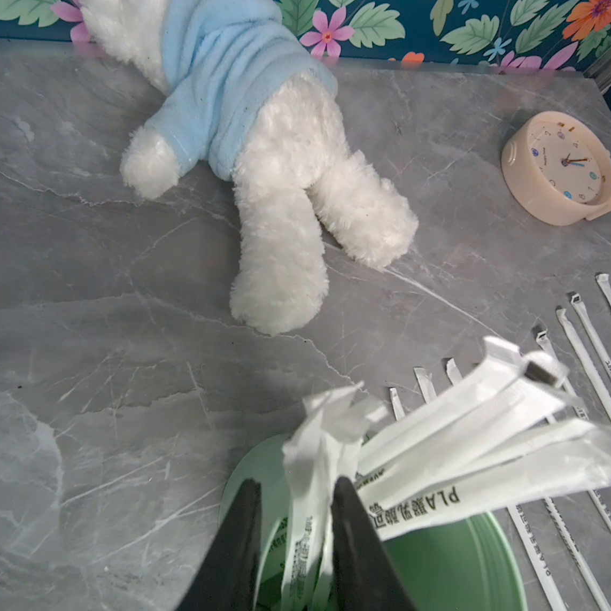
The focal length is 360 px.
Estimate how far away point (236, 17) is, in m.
0.241
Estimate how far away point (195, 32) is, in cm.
24.4
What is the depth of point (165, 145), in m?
0.252
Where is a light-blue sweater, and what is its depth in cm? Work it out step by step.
Location: (231, 53)
Opposite edges: (148, 121), (281, 19)
Span in the image = √((281 − 148)² + (121 − 19)²) = 168 px
Real span ≈ 11.5 cm
Distance = focal length × real span ÷ span in the image = 360 × 11.5 ÷ 168 = 24.6 cm
